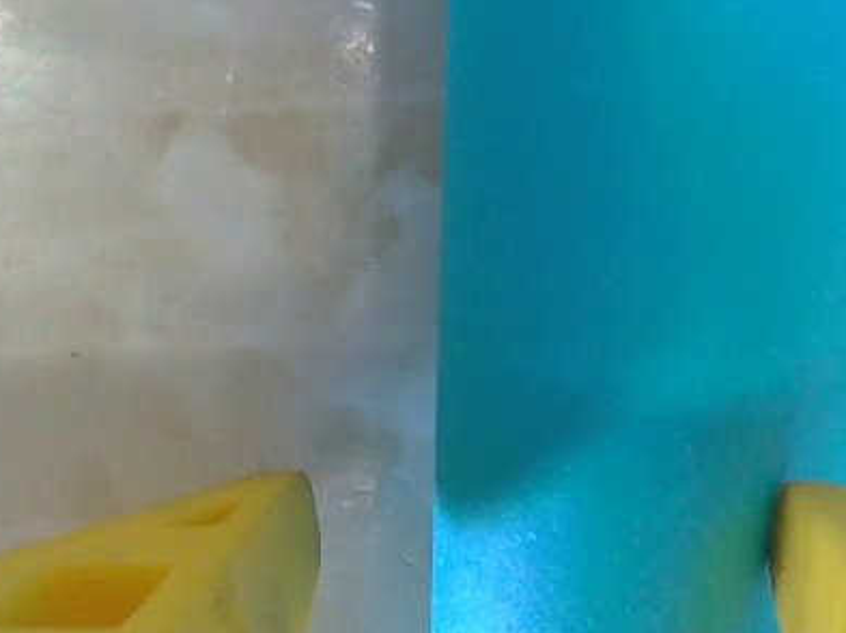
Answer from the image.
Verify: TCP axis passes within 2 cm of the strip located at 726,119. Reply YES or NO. NO
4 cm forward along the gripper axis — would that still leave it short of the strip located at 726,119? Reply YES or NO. NO
